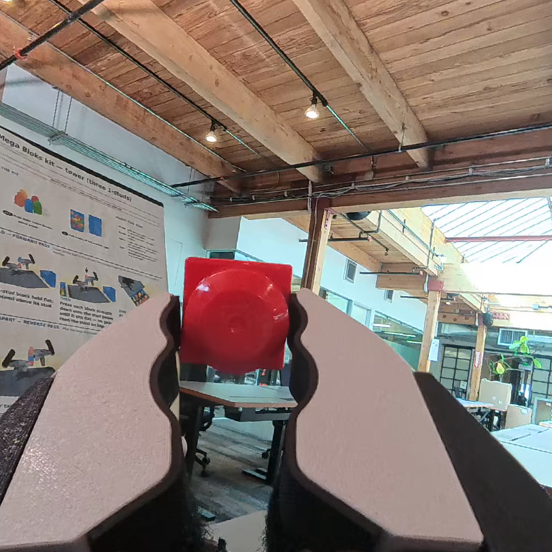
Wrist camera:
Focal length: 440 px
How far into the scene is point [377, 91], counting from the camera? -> The camera is 371 cm from point [377, 91].
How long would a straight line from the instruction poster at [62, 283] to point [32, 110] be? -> Around 478 cm, point to point.
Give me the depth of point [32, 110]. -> Roughly 444 cm from the viewpoint.
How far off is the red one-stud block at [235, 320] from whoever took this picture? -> The depth is 11 cm.
